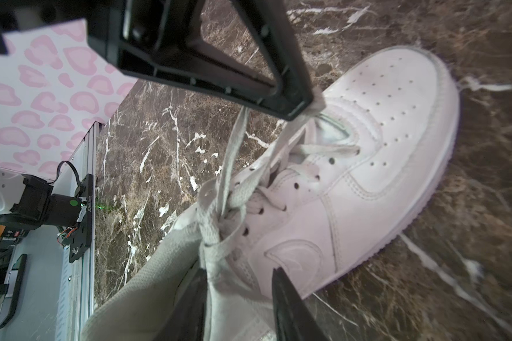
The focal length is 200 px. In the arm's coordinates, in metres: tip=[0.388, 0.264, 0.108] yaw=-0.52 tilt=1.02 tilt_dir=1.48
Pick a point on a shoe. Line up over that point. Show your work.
Shoe: pixel (343, 180)
Where the gripper would land: (243, 278)
Gap right in the image ≈ 0.052 m
Gap up in the image ≈ 0.048 m
Image right, in the arm's axes = (cos(yaw), sin(yaw)) = (cos(-0.52), sin(-0.52)) = (0.868, -0.497)
Image up, in the arm's axes = (-sin(yaw), cos(yaw)) = (0.497, 0.868)
Move = gap right * image right + gap up * image up = 0.052 * (0.868, -0.497) + 0.048 * (0.497, 0.868) = (0.069, 0.016) m
New position = tip + move = (0.388, 0.264) + (0.069, 0.016) = (0.457, 0.280) m
Length of the move = sqrt(0.069^2 + 0.016^2) = 0.071 m
Lined up to begin with (within 0.02 m)? 0.071 >= 0.02, so no
